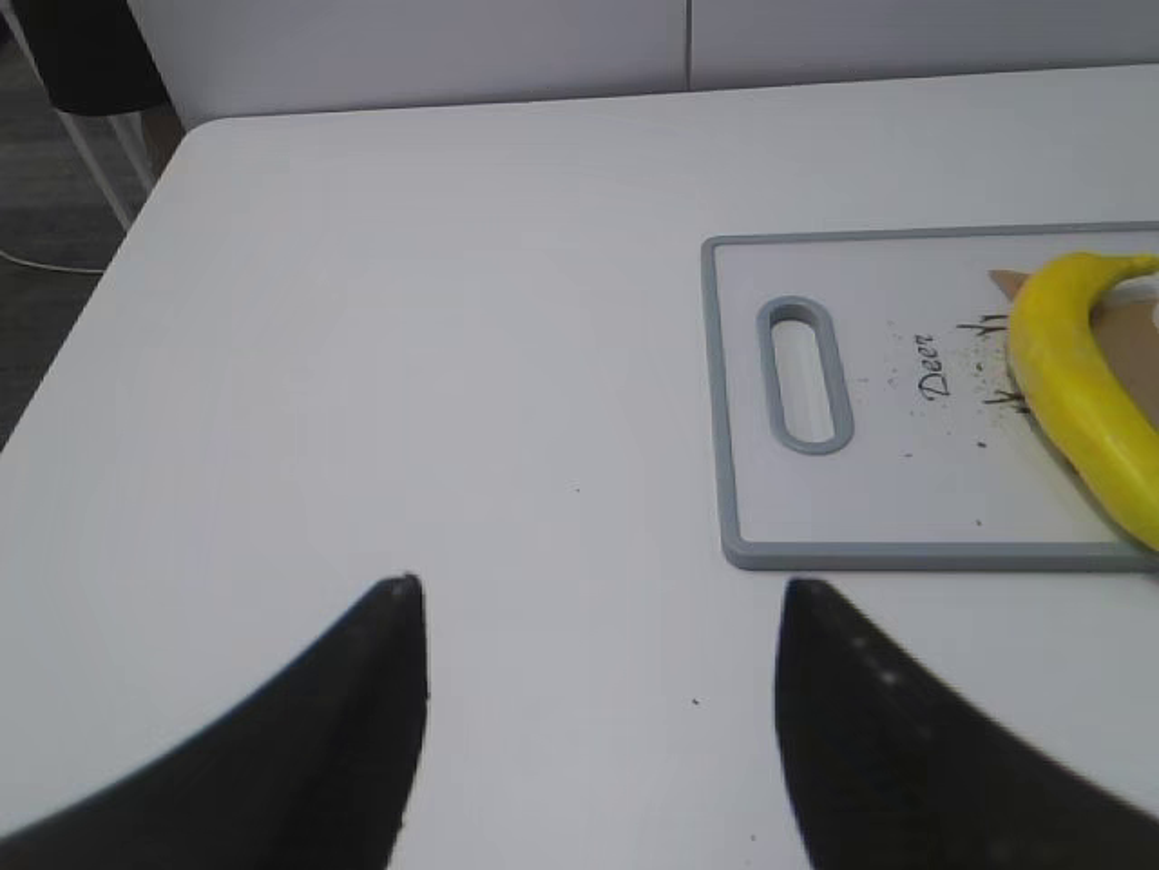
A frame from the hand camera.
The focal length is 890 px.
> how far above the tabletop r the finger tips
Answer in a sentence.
The tool tip's height over the tabletop is 23.4 cm.
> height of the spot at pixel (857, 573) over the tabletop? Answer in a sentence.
Measured up from the tabletop, the spot at pixel (857, 573) is at 0.0 cm.
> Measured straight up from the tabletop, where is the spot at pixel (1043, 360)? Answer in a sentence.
The spot at pixel (1043, 360) is 3.5 cm above the tabletop.
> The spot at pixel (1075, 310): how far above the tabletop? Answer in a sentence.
The spot at pixel (1075, 310) is 3.6 cm above the tabletop.
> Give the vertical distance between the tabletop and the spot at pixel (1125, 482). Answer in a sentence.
Relative to the tabletop, the height of the spot at pixel (1125, 482) is 3.0 cm.
